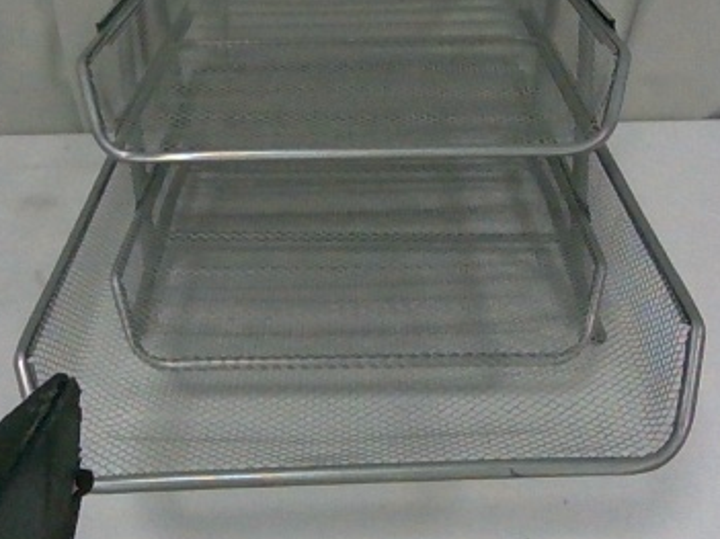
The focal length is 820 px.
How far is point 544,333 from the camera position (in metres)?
0.51

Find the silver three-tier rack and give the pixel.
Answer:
[355,154]

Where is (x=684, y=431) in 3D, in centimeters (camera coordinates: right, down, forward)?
(11.3, 5.6, 29.8)

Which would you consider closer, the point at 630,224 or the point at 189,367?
the point at 630,224

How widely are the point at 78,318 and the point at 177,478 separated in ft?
0.30

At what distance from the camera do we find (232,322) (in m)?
0.51

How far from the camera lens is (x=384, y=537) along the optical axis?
1.279 feet

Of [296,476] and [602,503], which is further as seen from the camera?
[602,503]

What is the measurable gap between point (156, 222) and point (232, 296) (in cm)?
7.0

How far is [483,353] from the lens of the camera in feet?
1.58

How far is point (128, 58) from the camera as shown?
1.399ft

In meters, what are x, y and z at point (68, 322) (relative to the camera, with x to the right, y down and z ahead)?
(-0.118, 0.022, 0.328)

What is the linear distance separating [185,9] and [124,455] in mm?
391

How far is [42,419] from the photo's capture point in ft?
0.29

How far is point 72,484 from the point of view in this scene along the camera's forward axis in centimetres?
9.7

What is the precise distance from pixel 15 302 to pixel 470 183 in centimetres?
34.4

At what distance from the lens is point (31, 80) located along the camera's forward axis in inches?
25.88

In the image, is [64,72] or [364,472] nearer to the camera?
[364,472]
